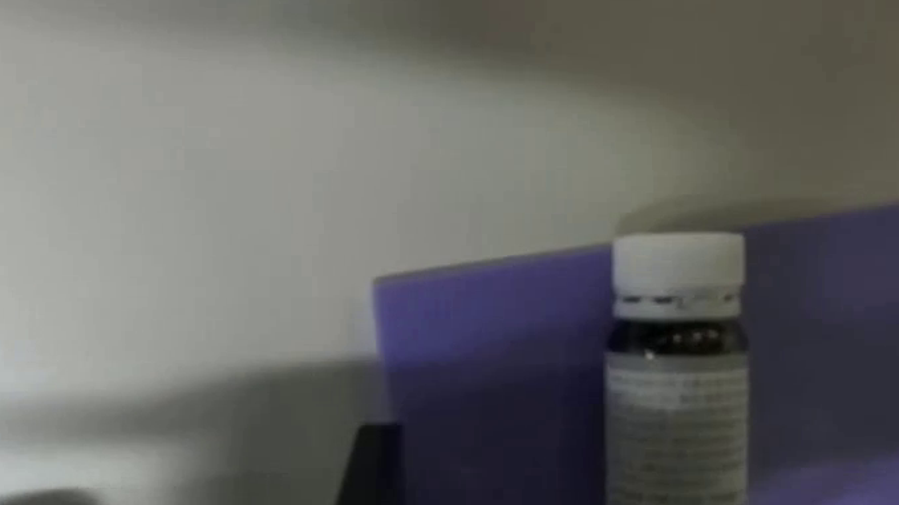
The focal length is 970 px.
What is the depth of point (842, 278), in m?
0.194
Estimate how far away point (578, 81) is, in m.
0.172
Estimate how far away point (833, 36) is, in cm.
18.8
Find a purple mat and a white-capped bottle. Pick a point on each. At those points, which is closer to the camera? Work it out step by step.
Purple mat: at (855, 257), depth ≈ 19.5 cm
White-capped bottle: at (676, 444), depth ≈ 16.3 cm
Comparison: 16.3 < 19.5
Closer: white-capped bottle
